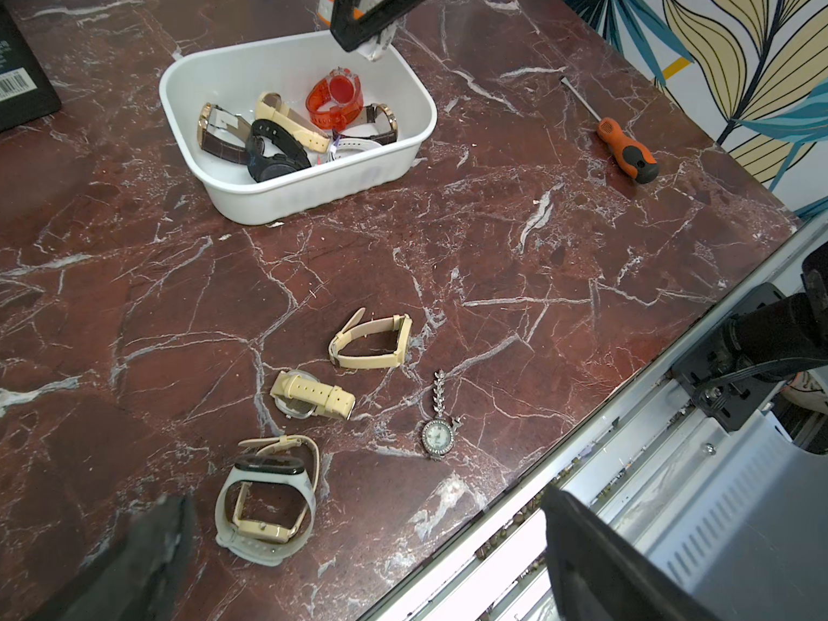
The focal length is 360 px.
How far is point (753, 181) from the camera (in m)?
0.517
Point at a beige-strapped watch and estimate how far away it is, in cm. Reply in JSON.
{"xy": [308, 393], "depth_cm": 26.1}
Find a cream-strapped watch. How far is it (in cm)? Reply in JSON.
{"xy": [394, 324], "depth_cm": 31.8}
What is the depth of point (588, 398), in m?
0.341
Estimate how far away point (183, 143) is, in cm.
30.1
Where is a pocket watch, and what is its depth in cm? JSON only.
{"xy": [438, 432], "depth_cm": 29.7}
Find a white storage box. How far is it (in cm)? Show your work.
Position in the image: (225, 76)
Endpoints: (276, 38), (331, 200)
Apparent size = sqrt((331 - 276)**2 + (200 - 38)**2) = 171 px
Physical size ~ 16.9 cm
Distance from the camera = focal length * physical size / apparent size = 360 * 16.9 / 171 = 35.6 cm
